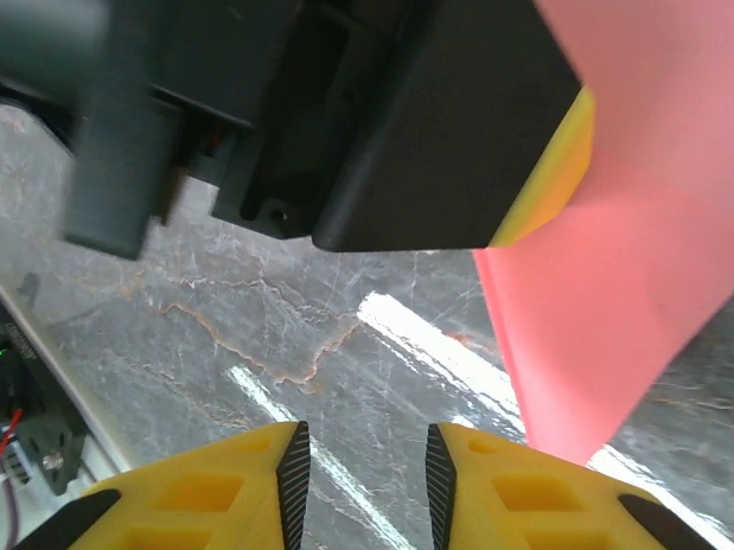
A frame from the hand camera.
[request] If I'm looking through this camera, how far away is the surface at (123, 87)? A rough figure will do.
[reply] 5 centimeters
[request] What's the distance from my viewpoint to the surface at (504, 331)? A rough figure will do.
[reply] 14 centimeters
[request] closest to cam between the surface at (706, 179) and the surface at (7, 473)?
[reply] the surface at (706, 179)
[request] The surface at (540, 411) — depth? A rough figure will do.
[reply] 14 centimeters
[request] What is the distance between the camera and the surface at (63, 343)? A rough figure will do.
[reply] 32 centimeters
[request] What's the distance to the surface at (524, 165) from the camera position? A rough figure will do.
[reply] 9 centimeters
[request] Taking depth into account, what's the distance between the surface at (706, 179) and the surface at (540, 411)? A rough figure will do.
[reply] 7 centimeters
